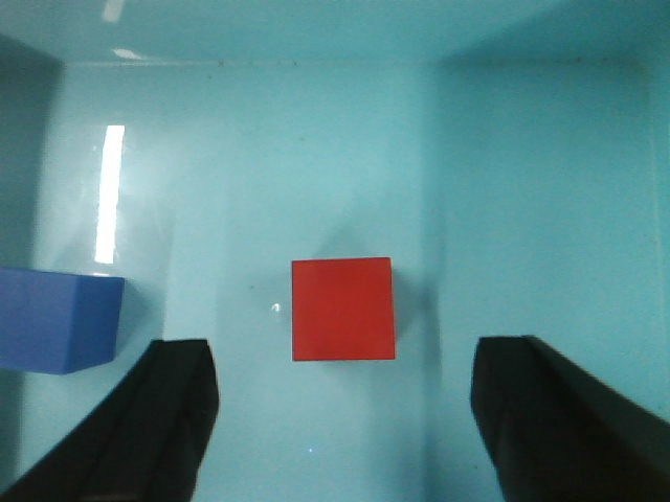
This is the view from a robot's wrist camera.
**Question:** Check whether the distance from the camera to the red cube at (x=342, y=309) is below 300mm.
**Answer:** Yes.

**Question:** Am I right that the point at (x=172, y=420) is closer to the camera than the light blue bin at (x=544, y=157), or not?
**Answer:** Yes.

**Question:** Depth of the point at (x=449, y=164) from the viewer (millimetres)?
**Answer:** 221mm.

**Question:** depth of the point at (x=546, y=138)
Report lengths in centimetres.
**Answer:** 22.1cm.

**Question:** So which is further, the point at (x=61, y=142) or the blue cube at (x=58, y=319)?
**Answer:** The point at (x=61, y=142).

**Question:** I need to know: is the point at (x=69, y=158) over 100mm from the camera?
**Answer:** Yes.

